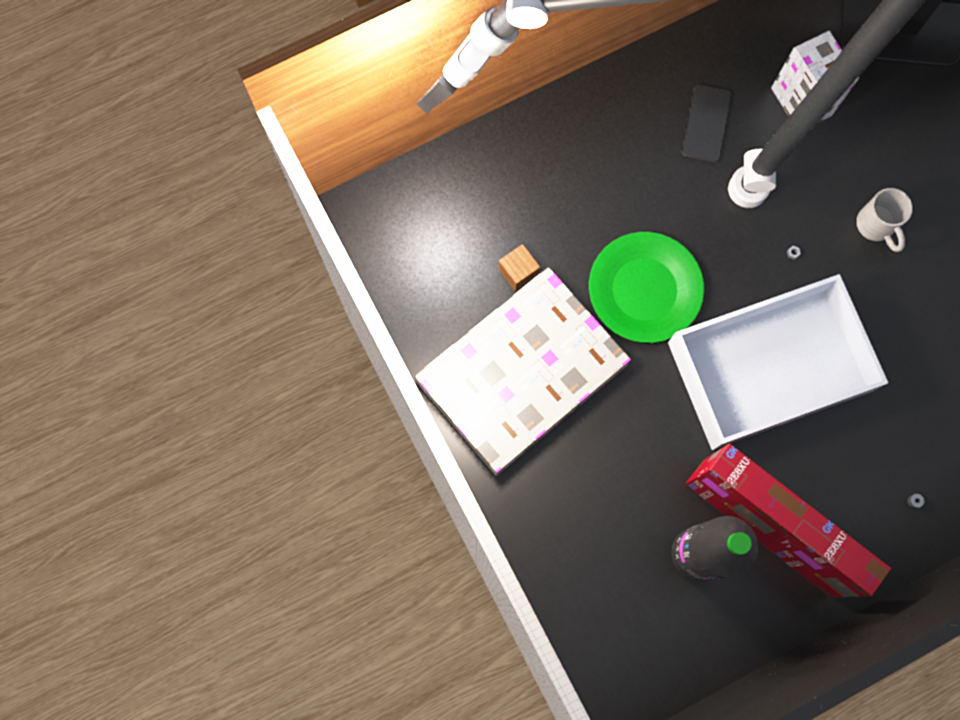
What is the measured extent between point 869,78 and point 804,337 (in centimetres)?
51.5

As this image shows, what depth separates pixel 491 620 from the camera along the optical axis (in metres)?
2.62

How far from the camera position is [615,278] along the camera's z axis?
1.97 m

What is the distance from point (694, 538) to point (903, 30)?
105.5 centimetres

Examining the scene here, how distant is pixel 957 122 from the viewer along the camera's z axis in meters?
2.04

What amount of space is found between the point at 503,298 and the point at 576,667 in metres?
0.64

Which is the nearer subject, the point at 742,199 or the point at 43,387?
the point at 742,199

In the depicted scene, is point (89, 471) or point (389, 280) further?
point (89, 471)

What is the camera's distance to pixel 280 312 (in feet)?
9.13

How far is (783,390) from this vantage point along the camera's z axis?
6.323ft

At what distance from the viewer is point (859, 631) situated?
1.69 meters

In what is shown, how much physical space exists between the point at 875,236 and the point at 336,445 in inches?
53.21

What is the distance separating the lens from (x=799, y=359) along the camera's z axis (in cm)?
193.9

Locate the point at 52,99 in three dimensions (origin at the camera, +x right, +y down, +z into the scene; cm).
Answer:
(-111.3, -67.8, 290.5)

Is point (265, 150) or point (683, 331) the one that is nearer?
point (683, 331)

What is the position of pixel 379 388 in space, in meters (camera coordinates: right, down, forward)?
(-0.247, 0.070, 2.742)

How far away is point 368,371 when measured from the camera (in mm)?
2751
